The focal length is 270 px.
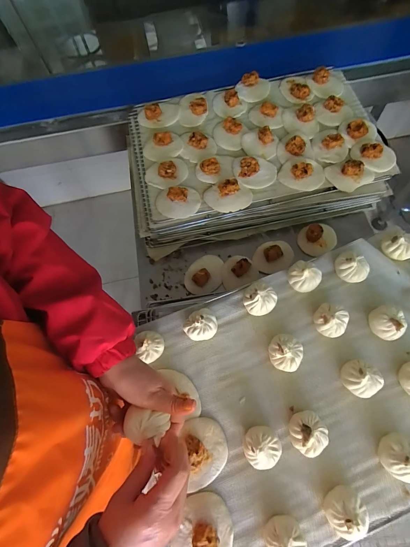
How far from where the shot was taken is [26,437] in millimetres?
211

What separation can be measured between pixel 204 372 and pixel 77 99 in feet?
3.247

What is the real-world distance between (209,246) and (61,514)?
0.569 meters

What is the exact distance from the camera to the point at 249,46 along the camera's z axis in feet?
2.946

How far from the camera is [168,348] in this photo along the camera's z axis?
489 mm

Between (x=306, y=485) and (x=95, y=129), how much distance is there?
3.277 feet

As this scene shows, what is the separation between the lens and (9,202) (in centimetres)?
33.2

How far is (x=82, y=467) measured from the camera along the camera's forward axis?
0.280 metres

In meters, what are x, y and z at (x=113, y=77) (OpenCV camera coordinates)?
(-0.299, -0.640, 0.898)

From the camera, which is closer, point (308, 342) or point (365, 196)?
point (308, 342)

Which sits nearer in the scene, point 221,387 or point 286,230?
point 221,387

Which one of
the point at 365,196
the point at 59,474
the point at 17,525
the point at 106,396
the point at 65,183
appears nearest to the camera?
the point at 17,525

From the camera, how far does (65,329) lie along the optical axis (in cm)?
31.2

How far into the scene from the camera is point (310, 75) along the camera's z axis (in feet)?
2.432

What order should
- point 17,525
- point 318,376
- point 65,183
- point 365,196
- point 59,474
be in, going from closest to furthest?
point 17,525 < point 59,474 < point 318,376 < point 365,196 < point 65,183

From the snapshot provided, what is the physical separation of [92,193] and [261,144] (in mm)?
1329

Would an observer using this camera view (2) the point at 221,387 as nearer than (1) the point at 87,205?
Yes

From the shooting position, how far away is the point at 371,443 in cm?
41.7

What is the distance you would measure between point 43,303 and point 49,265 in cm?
4.7

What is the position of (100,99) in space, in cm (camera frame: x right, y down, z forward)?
(-35.6, -59.1, 93.2)

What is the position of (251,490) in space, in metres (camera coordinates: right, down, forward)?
(0.069, 0.319, 0.404)

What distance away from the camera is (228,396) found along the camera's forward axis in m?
0.455

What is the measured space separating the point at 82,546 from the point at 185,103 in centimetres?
87.4
